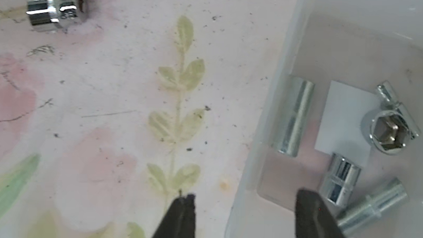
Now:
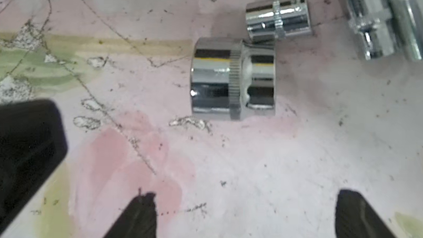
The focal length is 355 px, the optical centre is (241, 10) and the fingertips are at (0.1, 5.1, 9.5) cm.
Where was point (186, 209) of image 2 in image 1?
[39, 106]
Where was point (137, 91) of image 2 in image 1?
[6, 40]
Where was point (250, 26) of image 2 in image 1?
out of view
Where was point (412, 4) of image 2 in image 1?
out of view
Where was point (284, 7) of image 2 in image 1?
out of view
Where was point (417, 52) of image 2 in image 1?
out of view
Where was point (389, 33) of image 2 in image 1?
out of view
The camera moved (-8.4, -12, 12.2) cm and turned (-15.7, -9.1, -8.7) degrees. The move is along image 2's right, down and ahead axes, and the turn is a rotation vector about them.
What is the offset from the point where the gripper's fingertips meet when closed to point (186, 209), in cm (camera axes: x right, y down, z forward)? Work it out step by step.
In image 1: (39, 106)
Lens distortion: small
With the camera's turn undone = (39, 106) rotated by (15.7, 9.1, 8.7) degrees = (108, -21)
Shift in y = -21 - 209 = -230 px
Pixels from centre = -21 - 10 = -31 px
Depth = (focal length · move down - pixels from centre · move ahead) / shift = (355 · (-12) - (-31) · 12.2) / (-230) = (-4260 - (-378.2)) / (-230) = -3881.8 / (-230) = 16.9 cm
Right of the camera ≈ -2.6 cm
Down from the camera ≈ 8.8 cm
From the fingertips = (right, down, depth) - fingertips = (-2.6, 8.8, 16.9) - (0.1, 5.1, 9.5) = (-2.7, 3.7, 7.4) cm
Is that point where the fingertips would close? no
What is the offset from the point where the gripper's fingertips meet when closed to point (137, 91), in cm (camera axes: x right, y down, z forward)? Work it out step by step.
In image 1: (6, 40)
Lens distortion: small
With the camera's turn undone = (6, 40) rotated by (15.7, 9.1, 8.7) degrees = (81, -86)
Shift in y = -86 - 91 = -177 px
Pixels from centre = -86 - 10 = -96 px
Depth = (focal length · move down - pixels from centre · move ahead) / shift = (355 · (-12) - (-96) · 12.2) / (-177) = (-4260 - (-1171.2)) / (-177) = -3088.8 / (-177) = 17.5 cm
Right of the camera ≈ -5.2 cm
Down from the camera ≈ 3.7 cm
From the fingertips = (right, down, depth) - fingertips = (-5.2, 3.7, 17.5) - (0.1, 5.1, 9.5) = (-5.3, -1.4, 8.0) cm
Is that point where the fingertips would close? no
